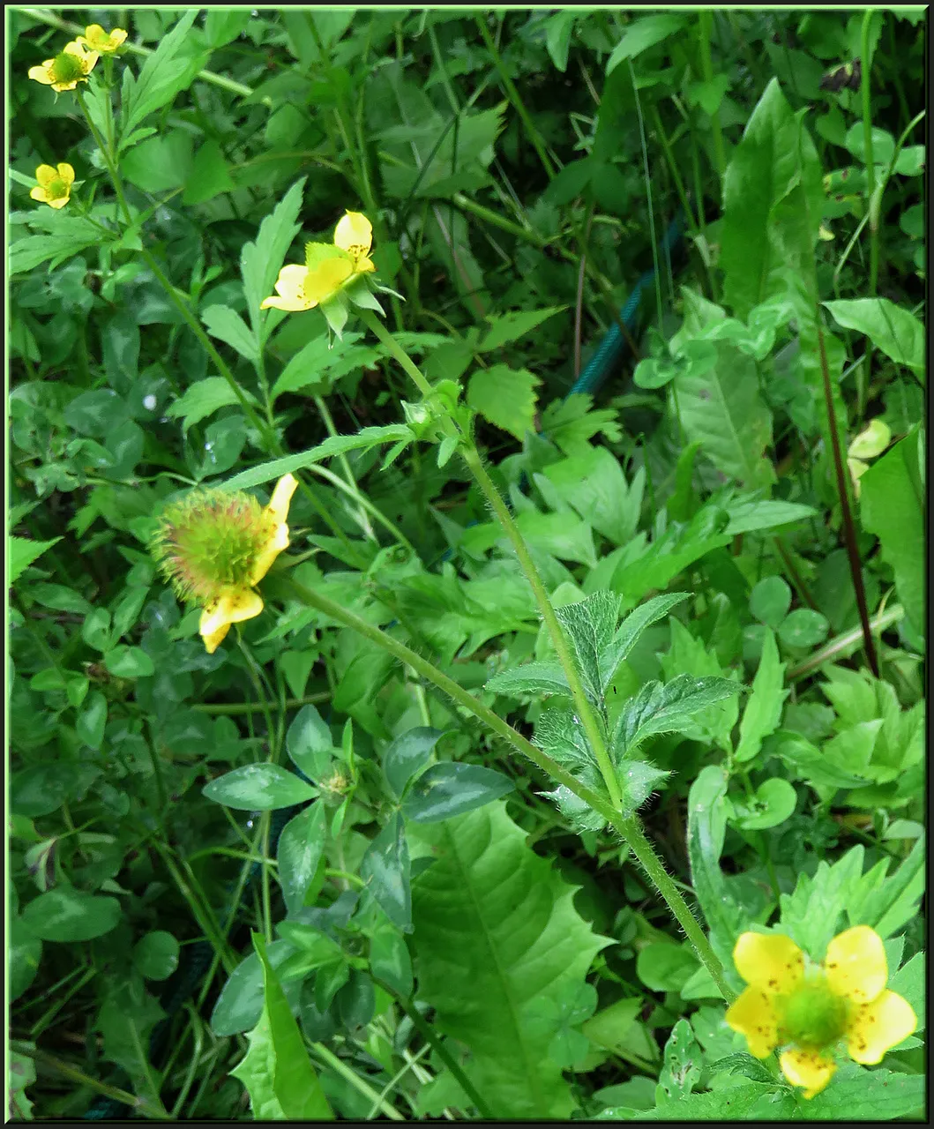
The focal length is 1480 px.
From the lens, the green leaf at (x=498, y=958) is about 24.0 cm away.
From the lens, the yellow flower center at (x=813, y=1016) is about 14.5 cm away.
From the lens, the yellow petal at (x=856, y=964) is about 14.7 cm away.
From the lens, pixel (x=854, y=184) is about 30.2 cm away.
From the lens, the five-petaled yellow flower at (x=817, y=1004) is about 14.5 cm away.
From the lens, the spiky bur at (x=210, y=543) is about 17.4 cm away.
